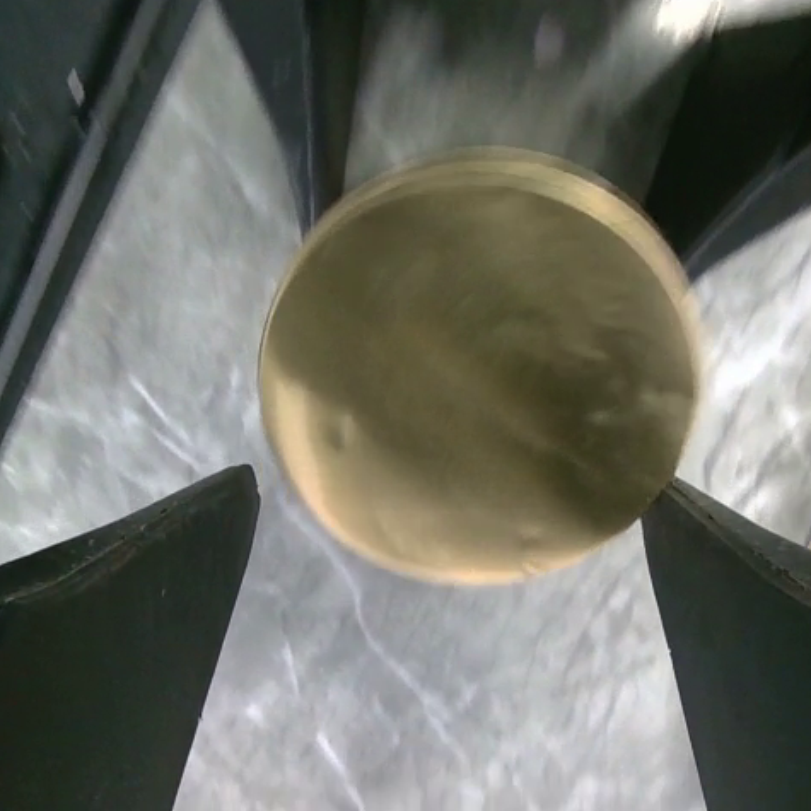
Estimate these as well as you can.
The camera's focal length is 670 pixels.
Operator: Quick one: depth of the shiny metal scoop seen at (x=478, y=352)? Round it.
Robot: The camera is 12 centimeters from the shiny metal scoop seen at (x=478, y=352).
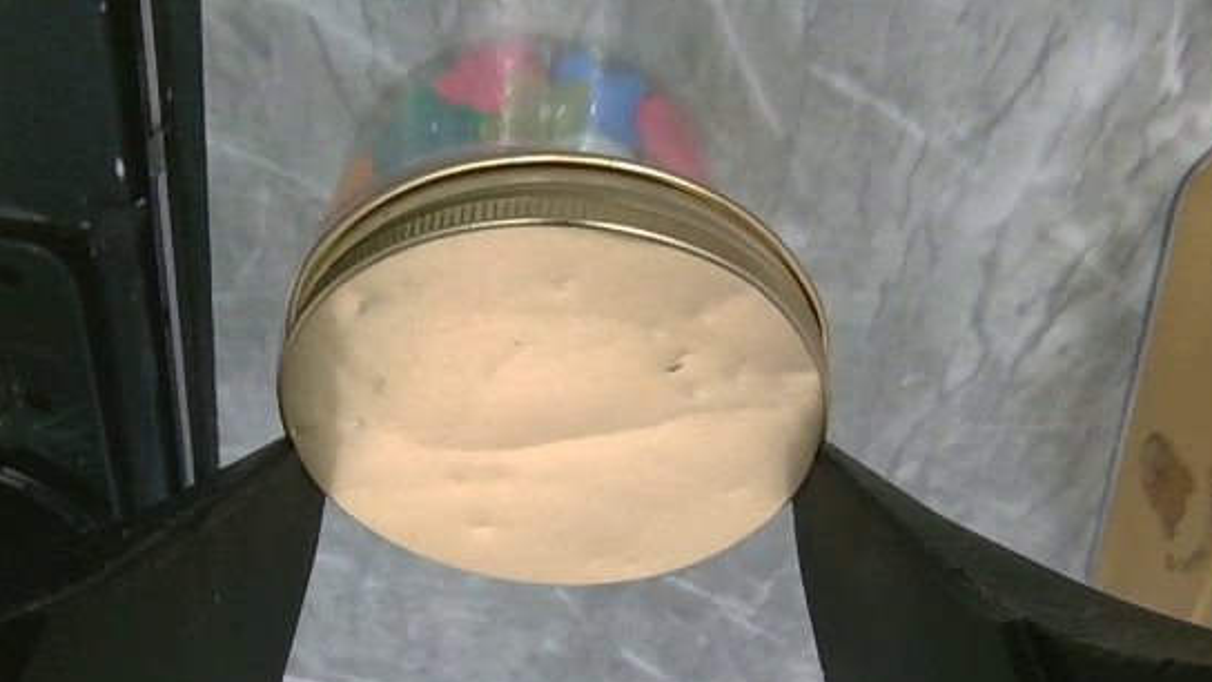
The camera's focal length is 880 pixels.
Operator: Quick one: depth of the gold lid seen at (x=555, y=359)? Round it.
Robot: The camera is 12 centimeters from the gold lid seen at (x=555, y=359).
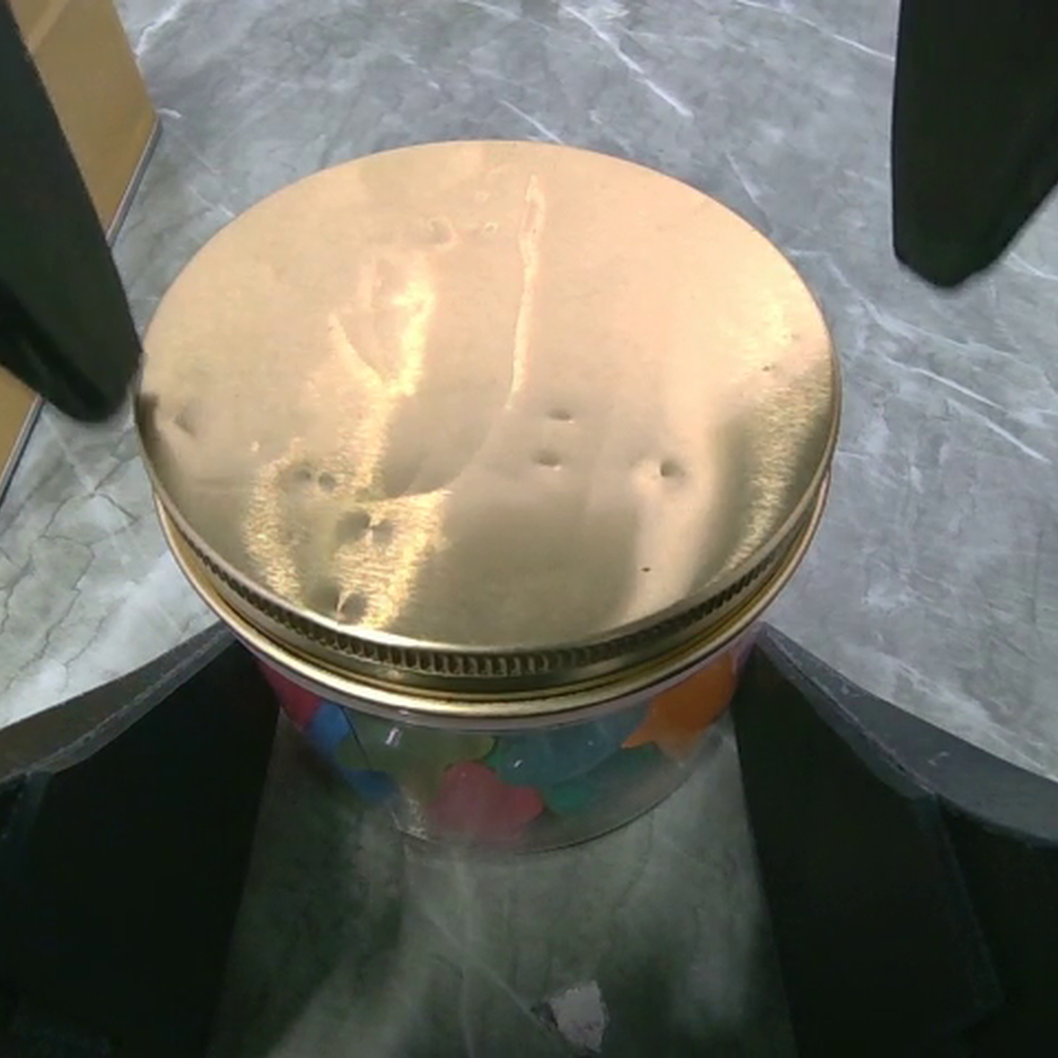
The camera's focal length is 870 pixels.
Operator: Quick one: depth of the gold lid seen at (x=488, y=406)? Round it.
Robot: The camera is 9 centimeters from the gold lid seen at (x=488, y=406).
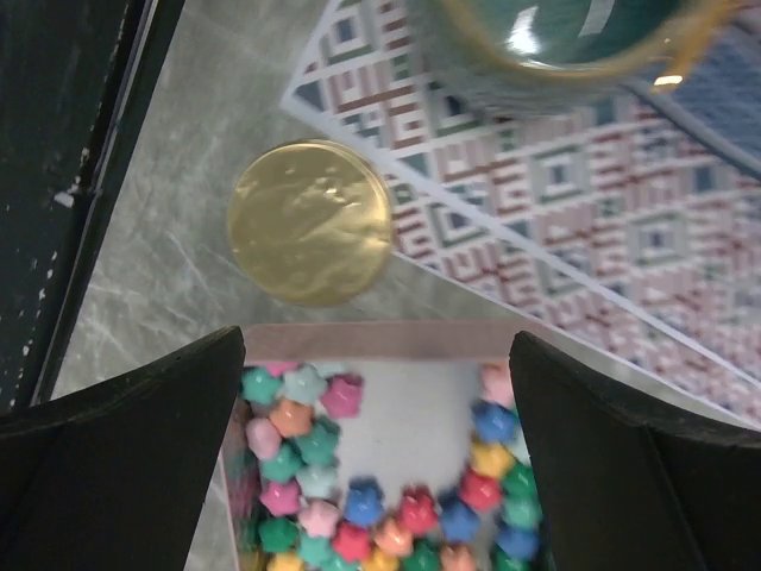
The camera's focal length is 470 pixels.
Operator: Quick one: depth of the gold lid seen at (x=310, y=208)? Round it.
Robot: The camera is 23 centimeters from the gold lid seen at (x=310, y=208).
